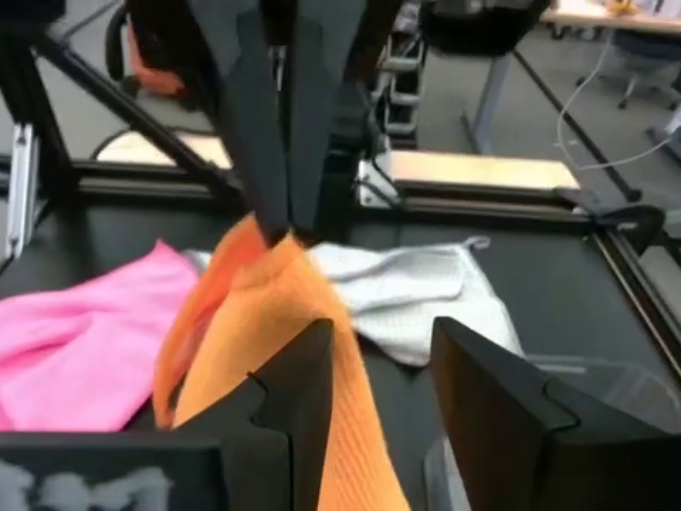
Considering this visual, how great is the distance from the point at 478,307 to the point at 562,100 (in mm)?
3187

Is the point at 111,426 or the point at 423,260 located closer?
the point at 111,426

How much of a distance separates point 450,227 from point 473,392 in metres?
0.555

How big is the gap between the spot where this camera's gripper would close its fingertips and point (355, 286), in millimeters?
381

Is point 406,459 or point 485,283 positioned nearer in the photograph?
point 406,459

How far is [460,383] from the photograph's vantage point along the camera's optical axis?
8.6 centimetres

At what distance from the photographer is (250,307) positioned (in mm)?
109

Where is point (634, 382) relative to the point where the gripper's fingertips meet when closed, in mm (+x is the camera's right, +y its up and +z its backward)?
(212, -76, -234)

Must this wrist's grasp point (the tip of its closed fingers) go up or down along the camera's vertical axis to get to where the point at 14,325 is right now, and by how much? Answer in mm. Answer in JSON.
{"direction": "down", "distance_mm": 44}

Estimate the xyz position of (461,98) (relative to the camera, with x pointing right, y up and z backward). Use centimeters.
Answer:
(78.9, 101.9, -299.3)

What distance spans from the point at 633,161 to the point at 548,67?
1.367 metres

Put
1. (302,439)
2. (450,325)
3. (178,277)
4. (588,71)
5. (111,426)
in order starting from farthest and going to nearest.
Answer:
(588,71) > (178,277) > (111,426) > (450,325) > (302,439)

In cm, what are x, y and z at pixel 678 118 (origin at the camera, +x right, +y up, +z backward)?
(132.7, 53.7, -179.7)

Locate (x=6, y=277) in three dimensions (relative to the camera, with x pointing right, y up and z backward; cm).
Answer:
(-36.5, -2.4, -49.3)

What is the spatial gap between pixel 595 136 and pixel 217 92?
10.476 ft

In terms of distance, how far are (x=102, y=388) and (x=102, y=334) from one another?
5.4 cm

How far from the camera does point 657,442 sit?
0.041 m

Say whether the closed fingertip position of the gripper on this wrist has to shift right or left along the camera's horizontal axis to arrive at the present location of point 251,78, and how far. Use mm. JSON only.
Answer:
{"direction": "left", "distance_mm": 29}

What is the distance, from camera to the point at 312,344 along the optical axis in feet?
0.287

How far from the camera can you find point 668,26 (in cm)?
188.8

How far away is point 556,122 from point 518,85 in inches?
21.77

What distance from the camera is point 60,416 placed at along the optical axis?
0.363 meters

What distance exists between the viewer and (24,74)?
0.492m

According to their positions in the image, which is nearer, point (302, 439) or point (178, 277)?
point (302, 439)

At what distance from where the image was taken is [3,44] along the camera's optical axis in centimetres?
46.3

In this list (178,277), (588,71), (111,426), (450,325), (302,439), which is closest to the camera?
(302,439)

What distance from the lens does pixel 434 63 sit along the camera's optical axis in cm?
345.7
